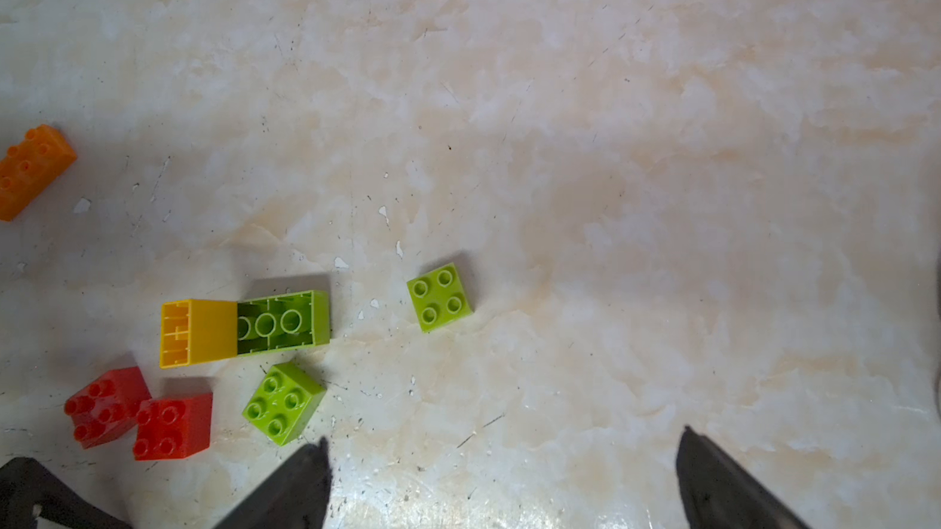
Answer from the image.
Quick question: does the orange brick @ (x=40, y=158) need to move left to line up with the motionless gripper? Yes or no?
No.
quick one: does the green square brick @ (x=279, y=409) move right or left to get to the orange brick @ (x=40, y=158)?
left
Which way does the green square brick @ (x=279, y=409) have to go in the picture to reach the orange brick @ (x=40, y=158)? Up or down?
up
